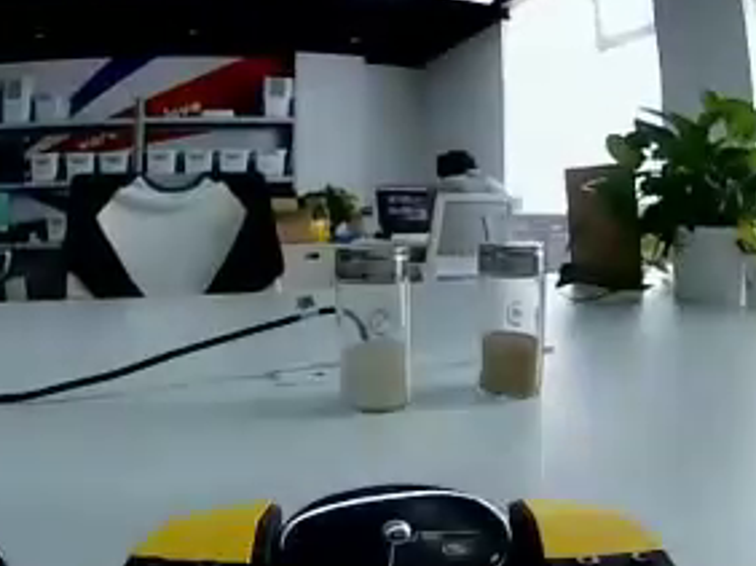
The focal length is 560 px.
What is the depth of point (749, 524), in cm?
20.8
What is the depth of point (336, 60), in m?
5.200
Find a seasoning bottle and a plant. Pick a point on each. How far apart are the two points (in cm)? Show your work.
Seasoning bottle: at (373, 323), depth ≈ 39.9 cm
Plant: at (719, 167), depth ≈ 77.9 cm
Gap across the image ≈ 55.2 cm
Depth gap = 77.9 - 39.9 = 38.0 cm
Total distance = √(gap across the image² + depth gap²) = √(55.2² + 38.0²) = 67.0 cm
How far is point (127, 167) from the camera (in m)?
4.458
